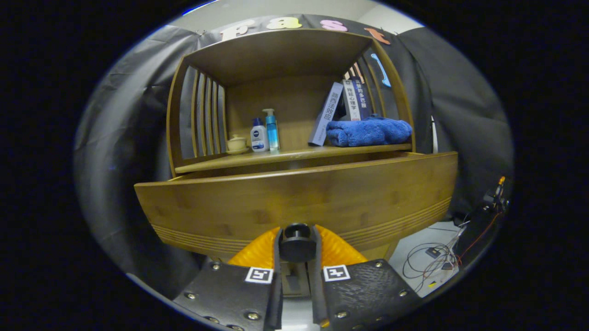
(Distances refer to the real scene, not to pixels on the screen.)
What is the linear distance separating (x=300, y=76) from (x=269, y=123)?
315 mm

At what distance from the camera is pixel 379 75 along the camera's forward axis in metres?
0.592

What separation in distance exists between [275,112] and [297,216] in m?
0.542

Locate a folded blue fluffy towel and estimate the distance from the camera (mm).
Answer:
[370, 131], 250 mm

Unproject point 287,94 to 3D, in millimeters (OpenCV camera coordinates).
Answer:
(-43, -378, 561)

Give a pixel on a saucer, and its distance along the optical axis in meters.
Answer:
(237,151), 0.499 meters

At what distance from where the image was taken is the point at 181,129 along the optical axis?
56.1cm

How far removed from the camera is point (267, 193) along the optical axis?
15.8cm

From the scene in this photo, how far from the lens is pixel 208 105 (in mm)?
399

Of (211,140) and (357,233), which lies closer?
(357,233)

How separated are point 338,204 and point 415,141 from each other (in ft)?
0.863

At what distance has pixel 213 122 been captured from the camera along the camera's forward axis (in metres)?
0.462

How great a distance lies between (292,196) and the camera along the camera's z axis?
0.518 ft

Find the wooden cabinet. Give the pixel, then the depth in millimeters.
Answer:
(285,59), 388 millimeters

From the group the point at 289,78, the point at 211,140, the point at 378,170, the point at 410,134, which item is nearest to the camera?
the point at 378,170

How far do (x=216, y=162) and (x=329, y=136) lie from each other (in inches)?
10.49

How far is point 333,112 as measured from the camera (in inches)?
16.49

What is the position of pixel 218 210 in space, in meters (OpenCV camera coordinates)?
(-0.097, 0.055, 0.161)

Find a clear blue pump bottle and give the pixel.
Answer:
(271, 130)

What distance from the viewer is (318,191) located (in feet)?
0.513

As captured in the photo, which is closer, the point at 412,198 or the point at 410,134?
the point at 412,198
